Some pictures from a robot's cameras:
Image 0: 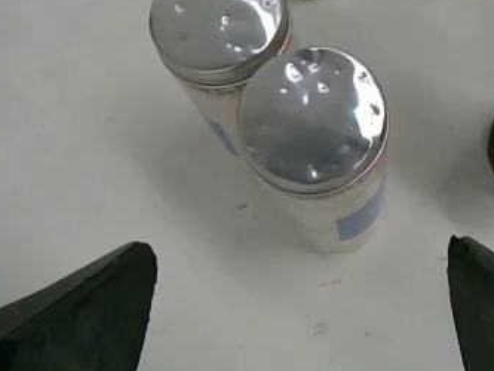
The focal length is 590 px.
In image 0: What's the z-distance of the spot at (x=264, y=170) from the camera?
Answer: roughly 0.218 m
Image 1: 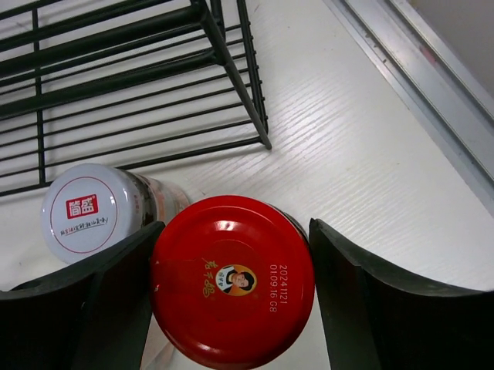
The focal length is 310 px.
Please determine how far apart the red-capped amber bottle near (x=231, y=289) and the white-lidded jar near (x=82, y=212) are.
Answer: roughly 0.113 m
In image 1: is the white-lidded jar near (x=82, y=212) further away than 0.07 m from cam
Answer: yes
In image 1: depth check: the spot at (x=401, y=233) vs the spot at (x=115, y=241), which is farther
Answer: the spot at (x=401, y=233)
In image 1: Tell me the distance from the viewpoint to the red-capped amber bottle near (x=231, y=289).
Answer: roughly 0.111 m
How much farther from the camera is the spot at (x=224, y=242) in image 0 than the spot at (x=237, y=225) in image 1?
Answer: 0.252 m
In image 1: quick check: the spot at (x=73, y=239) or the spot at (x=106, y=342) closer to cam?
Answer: the spot at (x=106, y=342)
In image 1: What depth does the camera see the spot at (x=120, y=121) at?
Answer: roughly 0.286 m
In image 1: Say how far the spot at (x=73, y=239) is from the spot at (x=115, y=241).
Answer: roughly 0.027 m
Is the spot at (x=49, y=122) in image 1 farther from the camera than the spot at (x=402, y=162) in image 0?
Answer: no
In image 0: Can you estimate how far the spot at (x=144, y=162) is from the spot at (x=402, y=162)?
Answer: roughly 0.166 m
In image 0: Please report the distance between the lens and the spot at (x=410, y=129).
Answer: roughly 0.361 m
